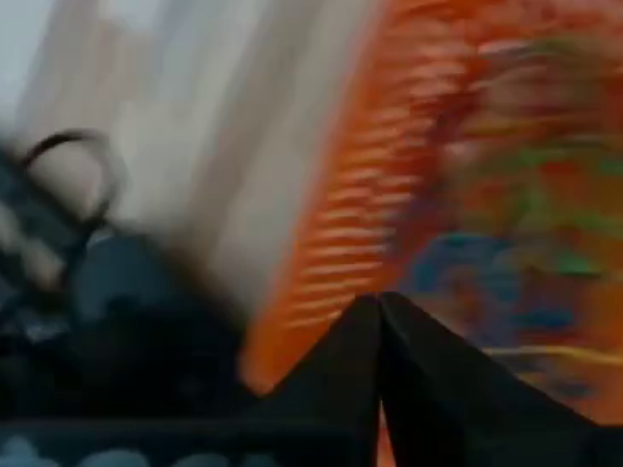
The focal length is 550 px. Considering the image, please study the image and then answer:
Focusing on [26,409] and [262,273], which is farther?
[262,273]

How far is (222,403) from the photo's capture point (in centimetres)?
24.7

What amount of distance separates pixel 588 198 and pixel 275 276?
134 mm

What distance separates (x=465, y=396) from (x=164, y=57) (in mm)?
256

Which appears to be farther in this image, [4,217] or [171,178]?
[4,217]

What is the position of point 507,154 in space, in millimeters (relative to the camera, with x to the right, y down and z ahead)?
(69, -28, 191)

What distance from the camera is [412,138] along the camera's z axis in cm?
19.2

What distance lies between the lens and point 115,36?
11.61 inches

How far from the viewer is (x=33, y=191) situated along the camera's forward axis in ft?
1.062

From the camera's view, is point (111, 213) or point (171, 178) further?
point (111, 213)

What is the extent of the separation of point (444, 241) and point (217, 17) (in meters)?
0.153

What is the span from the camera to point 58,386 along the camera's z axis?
0.210 m

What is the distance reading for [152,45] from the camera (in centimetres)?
28.2

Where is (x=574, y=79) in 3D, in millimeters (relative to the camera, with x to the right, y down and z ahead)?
(87, -51, 179)

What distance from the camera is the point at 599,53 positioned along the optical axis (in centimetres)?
17.4

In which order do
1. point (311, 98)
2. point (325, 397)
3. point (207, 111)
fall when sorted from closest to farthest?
point (325, 397) < point (311, 98) < point (207, 111)

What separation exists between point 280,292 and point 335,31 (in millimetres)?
115

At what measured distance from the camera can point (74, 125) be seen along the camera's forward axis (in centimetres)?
31.6

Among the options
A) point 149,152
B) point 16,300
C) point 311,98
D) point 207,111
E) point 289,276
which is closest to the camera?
point 289,276

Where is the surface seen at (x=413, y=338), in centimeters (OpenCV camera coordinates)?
(1.5, 1.6, 8.3)

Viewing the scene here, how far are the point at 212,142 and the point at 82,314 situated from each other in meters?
0.110

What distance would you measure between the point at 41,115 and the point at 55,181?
0.041m

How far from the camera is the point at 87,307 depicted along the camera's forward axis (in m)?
0.282
